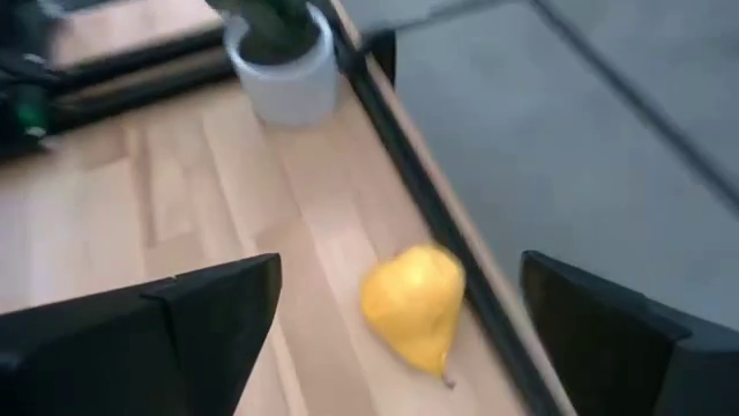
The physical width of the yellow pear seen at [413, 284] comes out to 7 centimeters.
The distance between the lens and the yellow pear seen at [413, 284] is 27 centimeters.
